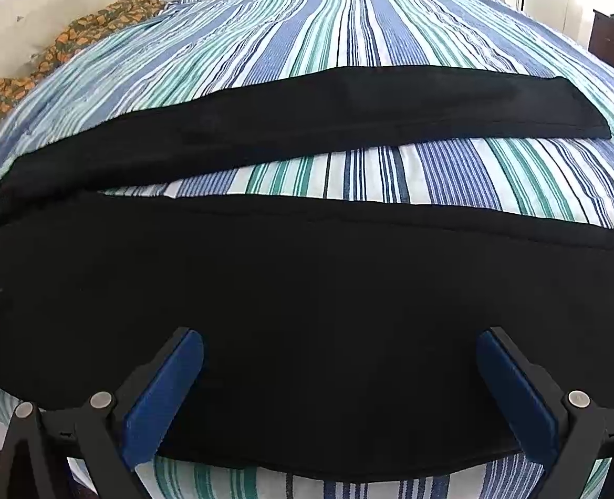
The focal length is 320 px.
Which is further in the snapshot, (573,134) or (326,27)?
(326,27)

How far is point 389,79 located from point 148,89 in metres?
0.405

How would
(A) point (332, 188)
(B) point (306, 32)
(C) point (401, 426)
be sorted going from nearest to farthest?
(C) point (401, 426)
(A) point (332, 188)
(B) point (306, 32)

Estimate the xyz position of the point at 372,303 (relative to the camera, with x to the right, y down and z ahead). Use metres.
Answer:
(0.031, 0.026, 0.149)

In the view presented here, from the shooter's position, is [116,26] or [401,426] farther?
[116,26]

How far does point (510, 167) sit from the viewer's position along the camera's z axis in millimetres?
222

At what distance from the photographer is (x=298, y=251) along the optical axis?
18.4cm

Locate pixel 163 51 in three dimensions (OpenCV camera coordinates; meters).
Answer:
(-0.372, -0.484, 0.640)

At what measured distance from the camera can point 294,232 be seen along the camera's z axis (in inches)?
7.77

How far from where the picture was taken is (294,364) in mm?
133

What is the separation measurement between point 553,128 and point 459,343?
276mm

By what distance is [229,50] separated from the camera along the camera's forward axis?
0.509m

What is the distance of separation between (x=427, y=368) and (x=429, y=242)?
79 millimetres

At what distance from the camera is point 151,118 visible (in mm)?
375

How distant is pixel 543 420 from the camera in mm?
58

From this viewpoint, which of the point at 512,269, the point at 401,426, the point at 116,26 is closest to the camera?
the point at 401,426

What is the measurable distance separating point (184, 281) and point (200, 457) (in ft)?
0.330

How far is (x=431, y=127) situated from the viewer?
260mm

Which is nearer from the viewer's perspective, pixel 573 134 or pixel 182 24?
pixel 573 134

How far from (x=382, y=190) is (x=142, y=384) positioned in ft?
0.652

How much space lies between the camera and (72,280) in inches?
7.78

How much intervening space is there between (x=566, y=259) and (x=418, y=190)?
11.6 cm

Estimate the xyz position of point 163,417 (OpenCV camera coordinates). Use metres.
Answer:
(-0.044, 0.050, 0.081)
